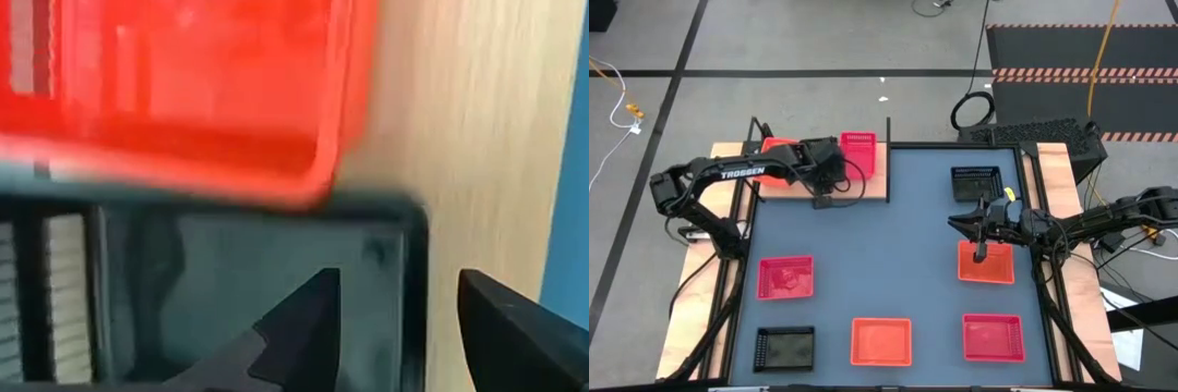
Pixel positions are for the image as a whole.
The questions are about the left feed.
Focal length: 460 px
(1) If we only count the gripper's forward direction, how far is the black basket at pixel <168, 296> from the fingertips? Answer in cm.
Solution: Still 5.7 centimetres.
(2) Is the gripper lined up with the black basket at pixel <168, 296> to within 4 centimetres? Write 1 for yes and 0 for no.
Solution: 0
